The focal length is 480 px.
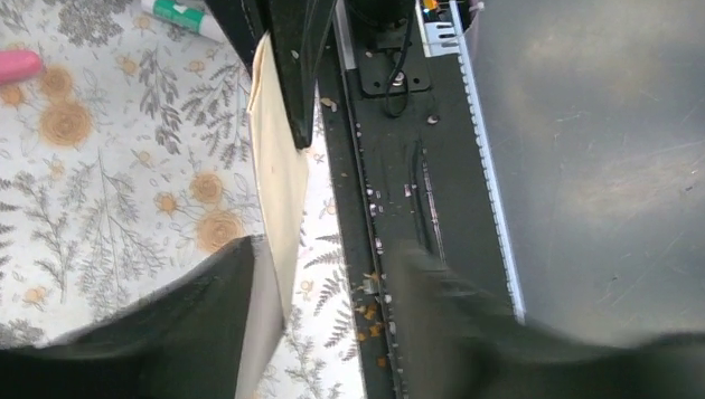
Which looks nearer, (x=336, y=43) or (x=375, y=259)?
(x=375, y=259)

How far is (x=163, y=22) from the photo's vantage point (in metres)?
0.452

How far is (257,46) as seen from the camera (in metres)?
0.148

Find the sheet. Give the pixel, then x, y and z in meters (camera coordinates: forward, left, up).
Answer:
[281, 151], at (0.170, 0.025, 0.017)

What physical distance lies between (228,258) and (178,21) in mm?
394

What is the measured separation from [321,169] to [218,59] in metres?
0.146

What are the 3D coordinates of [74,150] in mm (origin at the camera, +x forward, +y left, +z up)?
(419, 251, 44)

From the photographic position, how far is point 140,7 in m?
0.451

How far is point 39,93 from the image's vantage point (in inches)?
16.60

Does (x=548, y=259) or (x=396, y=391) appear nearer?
(x=396, y=391)

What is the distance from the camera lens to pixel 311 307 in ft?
1.416

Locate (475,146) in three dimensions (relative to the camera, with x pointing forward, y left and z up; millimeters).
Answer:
(480, -120, 52)

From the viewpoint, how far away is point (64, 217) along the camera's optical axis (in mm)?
408

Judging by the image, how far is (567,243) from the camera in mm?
481

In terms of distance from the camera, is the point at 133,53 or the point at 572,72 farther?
the point at 572,72

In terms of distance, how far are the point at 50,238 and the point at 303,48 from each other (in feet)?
1.177

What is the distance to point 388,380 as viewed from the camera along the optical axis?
0.442m

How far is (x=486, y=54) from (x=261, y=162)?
0.409m
